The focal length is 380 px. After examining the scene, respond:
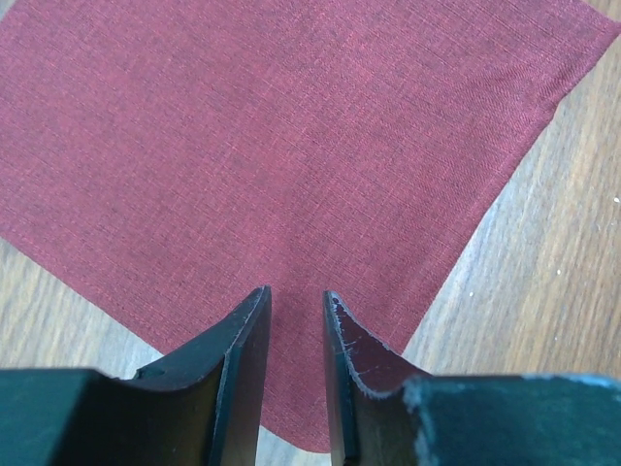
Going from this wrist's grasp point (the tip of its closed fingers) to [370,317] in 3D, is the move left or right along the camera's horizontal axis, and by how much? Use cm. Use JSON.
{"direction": "right", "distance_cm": 3.5}

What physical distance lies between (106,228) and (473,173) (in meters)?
0.189

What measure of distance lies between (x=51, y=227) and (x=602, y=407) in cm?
22.2

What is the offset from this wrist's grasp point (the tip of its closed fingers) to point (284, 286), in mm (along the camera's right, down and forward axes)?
(-8, 1, 42)

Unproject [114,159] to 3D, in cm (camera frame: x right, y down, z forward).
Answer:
(-10.1, -3.8, 18.8)

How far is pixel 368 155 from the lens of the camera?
7.49 inches

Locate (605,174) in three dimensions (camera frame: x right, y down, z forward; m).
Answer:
(0.153, -0.033, 0.197)

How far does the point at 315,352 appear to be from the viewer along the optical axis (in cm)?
19.0

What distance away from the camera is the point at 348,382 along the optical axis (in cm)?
6.8

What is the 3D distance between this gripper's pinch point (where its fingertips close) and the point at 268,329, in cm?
1.6

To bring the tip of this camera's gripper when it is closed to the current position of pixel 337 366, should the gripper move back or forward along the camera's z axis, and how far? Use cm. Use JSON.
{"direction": "back", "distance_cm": 6.9}

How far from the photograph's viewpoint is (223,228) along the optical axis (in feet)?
0.619

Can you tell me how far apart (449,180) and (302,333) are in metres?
0.108

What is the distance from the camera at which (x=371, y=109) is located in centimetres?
19.0

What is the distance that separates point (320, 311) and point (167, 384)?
0.431 feet

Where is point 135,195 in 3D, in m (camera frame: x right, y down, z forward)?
(-0.091, -0.020, 0.188)

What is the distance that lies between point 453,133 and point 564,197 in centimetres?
6.8

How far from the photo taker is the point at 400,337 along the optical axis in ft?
0.633

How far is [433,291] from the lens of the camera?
0.194 metres

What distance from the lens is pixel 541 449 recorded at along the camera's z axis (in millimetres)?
30

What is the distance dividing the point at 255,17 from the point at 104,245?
0.138 metres

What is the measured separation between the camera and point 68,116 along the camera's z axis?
0.617ft
